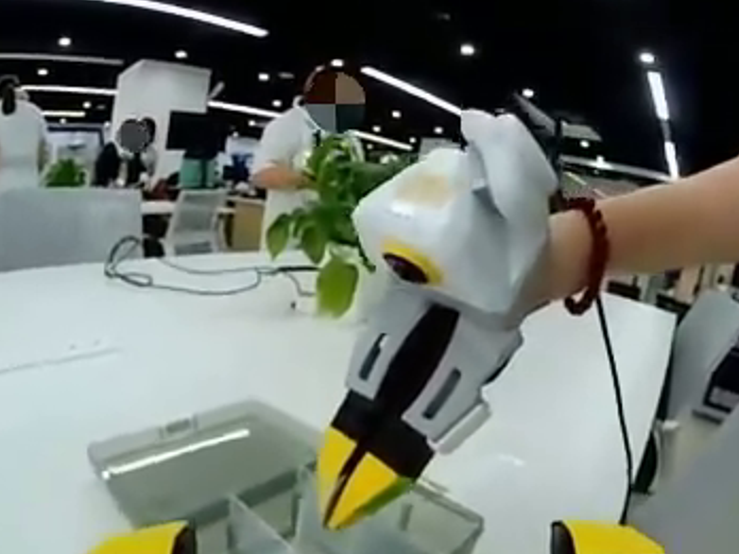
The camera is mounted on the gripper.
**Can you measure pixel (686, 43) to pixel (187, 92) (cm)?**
563.2 centimeters.

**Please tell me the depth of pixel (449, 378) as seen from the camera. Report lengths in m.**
0.196 meters.

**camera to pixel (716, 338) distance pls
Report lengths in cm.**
101.4 centimeters.

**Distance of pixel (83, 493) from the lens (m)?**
0.246 meters.

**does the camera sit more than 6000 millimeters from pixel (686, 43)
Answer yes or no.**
No.

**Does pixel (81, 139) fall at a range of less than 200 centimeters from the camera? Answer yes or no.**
No.

